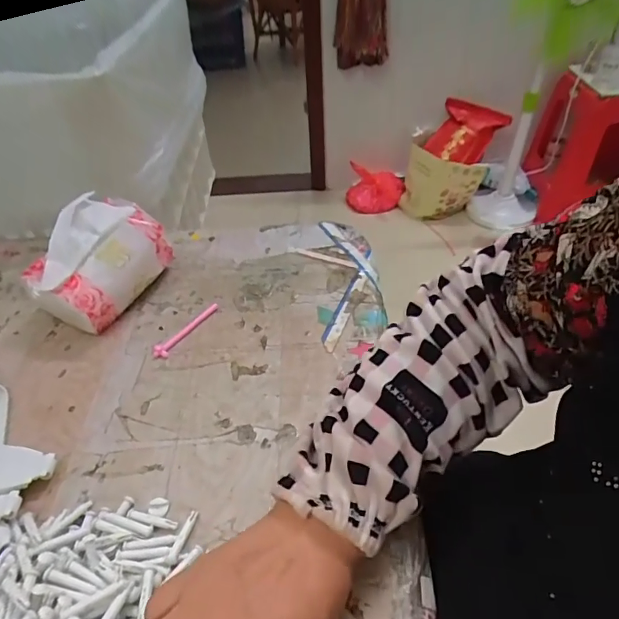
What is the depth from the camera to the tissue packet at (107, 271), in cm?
49.2
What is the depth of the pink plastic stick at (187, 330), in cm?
47.5
